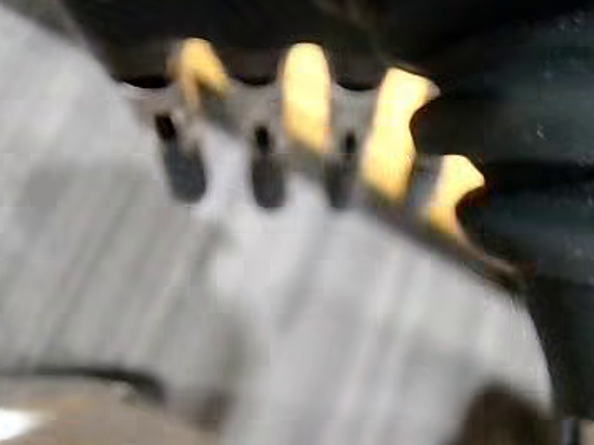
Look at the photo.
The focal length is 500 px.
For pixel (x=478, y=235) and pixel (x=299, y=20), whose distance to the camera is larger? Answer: pixel (x=299, y=20)
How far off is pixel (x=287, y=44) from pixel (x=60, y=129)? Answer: 491 mm
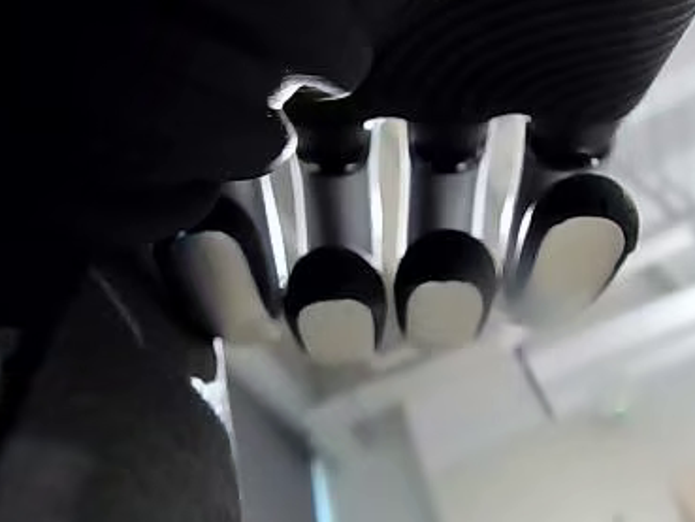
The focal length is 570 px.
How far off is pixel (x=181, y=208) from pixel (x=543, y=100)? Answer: 54 mm
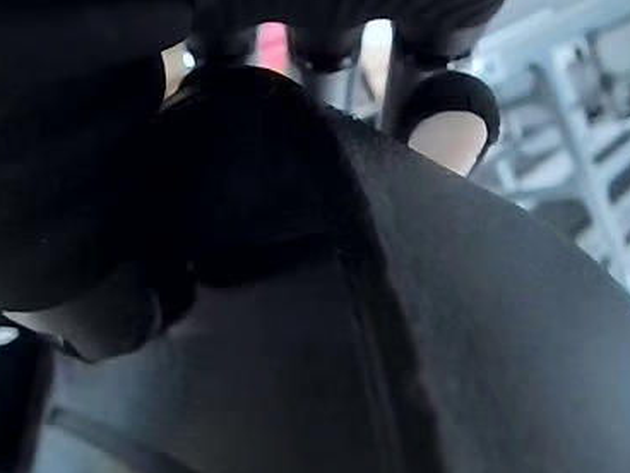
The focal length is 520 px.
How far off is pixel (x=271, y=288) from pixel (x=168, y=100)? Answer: 41 mm
